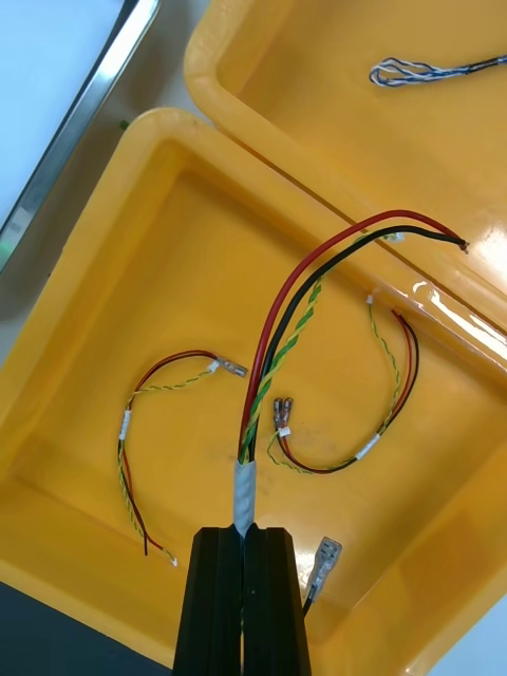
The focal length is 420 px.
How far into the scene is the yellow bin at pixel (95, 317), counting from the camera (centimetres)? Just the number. 29.1
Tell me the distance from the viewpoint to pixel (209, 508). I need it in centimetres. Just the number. 32.7
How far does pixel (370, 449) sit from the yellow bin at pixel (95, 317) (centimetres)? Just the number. 22.3
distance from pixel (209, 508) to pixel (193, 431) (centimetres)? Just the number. 6.7
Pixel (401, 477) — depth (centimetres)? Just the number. 31.9
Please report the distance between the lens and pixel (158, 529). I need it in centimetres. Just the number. 33.2
